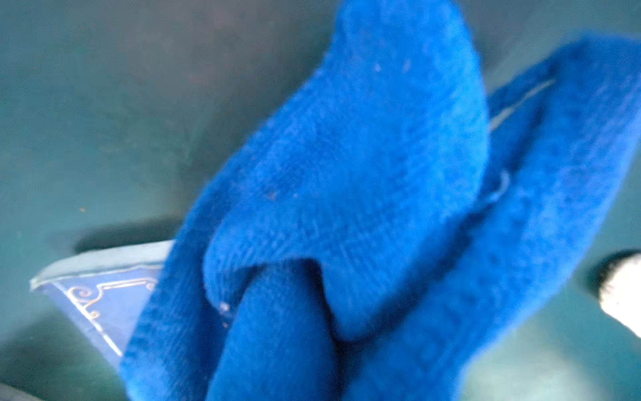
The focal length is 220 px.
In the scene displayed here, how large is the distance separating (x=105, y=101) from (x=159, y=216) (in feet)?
0.117

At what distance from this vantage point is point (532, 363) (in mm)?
149

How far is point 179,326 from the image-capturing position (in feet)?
0.229

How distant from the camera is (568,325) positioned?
0.134 meters

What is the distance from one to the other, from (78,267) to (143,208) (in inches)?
1.30

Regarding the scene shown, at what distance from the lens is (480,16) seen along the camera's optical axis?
0.206ft

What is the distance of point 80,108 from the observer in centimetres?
6.4

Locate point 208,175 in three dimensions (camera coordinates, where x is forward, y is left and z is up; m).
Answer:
(0.074, 0.037, 0.006)

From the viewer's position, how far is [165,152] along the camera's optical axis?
7.0 centimetres

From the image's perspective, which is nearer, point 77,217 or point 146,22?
point 146,22

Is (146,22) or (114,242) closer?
(146,22)

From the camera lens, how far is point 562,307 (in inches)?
4.94

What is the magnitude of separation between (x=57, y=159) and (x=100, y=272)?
39 millimetres

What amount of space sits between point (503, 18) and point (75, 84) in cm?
12.0

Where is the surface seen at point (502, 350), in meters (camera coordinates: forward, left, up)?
(0.139, -0.113, -0.089)

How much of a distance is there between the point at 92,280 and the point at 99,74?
69mm

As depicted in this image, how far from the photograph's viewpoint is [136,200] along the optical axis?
76 mm

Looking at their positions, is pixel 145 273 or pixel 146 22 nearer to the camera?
pixel 146 22

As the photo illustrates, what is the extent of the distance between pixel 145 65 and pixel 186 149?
0.073 ft

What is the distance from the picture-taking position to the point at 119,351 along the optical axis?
10.1 centimetres

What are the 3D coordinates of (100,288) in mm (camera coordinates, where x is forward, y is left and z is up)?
(85, 83, -33)
